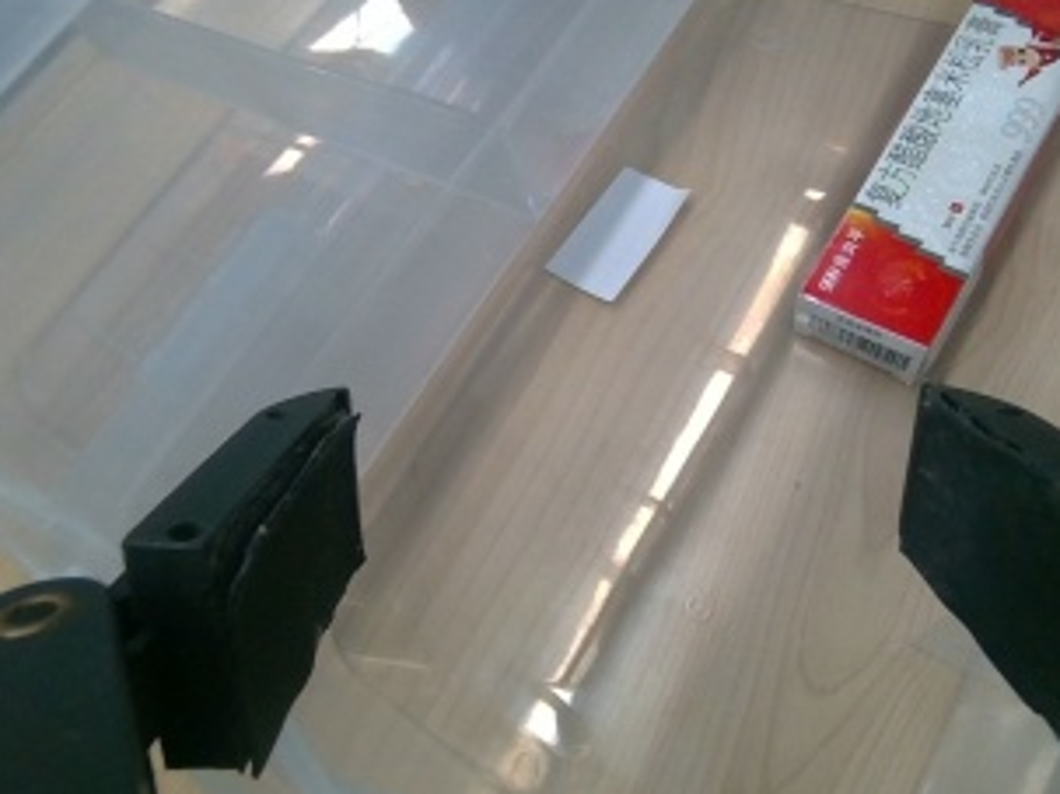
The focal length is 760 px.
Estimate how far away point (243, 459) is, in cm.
7.9
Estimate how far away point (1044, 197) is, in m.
0.245
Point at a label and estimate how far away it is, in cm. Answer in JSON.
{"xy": [617, 232], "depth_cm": 27.7}
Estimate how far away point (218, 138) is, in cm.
35.5
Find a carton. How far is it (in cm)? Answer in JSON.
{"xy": [960, 169], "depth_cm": 22.7}
